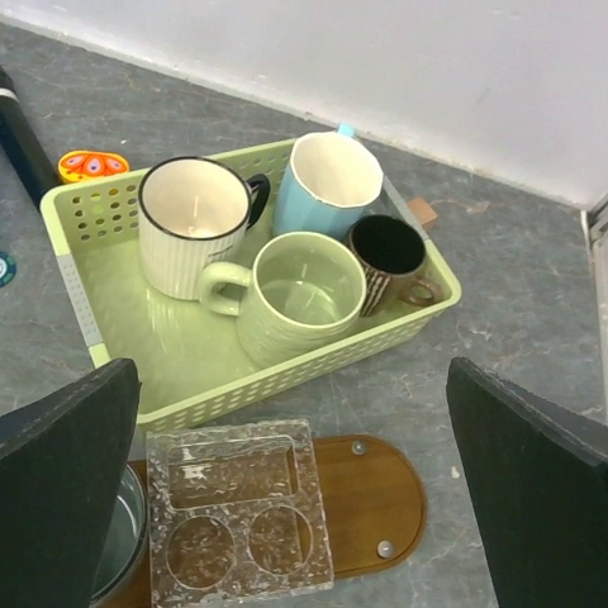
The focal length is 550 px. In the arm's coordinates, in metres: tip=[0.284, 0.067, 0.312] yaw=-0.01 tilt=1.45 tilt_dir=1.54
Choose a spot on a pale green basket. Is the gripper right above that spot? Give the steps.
Pale green basket: pixel (198, 355)
Where the gripper would land: (227, 515)
Gap right in the picture ≈ -0.026 m
Gap up in the picture ≈ 0.150 m
Picture right, in the arm's axes = (cos(yaw), sin(yaw)) = (cos(-0.01), sin(-0.01)) = (1.000, -0.010)
Picture up, in the arm's axes = (-sin(yaw), cos(yaw)) = (0.010, 1.000)
Move = gap right × picture right + gap up × picture up = -0.026 × (1.000, -0.010) + 0.150 × (0.010, 1.000) = (-0.024, 0.150) m
Goal = tip + move = (0.284, 0.067) + (-0.024, 0.150) = (0.260, 0.217) m
Distance to move = √((-0.024)² + 0.150²) = 0.152 m
Lined up (within 0.02 m)? 0.152 ≥ 0.02, so no
